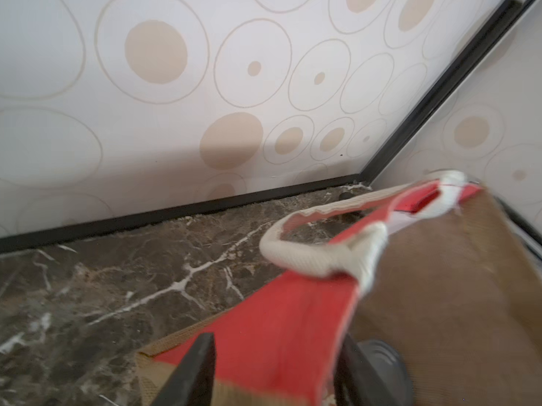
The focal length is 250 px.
Looking at the spot at pixel column 164, row 282 and the spot at pixel column 73, row 27, the one further back is the spot at pixel column 164, row 282.
The spot at pixel column 504, row 106 and the spot at pixel column 477, row 34 are 5 in apart.
In this photo, of the spot at pixel column 524, row 123 and the spot at pixel column 530, row 272, the one closer to the camera is the spot at pixel column 530, row 272.
By my estimate, the spot at pixel column 504, row 106 is 18 in from the camera.
Taking depth into account, the spot at pixel column 495, row 365 and the spot at pixel column 164, row 282 are 14 in apart.
From where the picture was taken, the spot at pixel column 495, row 365 is about 8 in away.
Going straight from the spot at pixel column 73, row 27 to the spot at pixel column 530, row 272 covers 16 in.
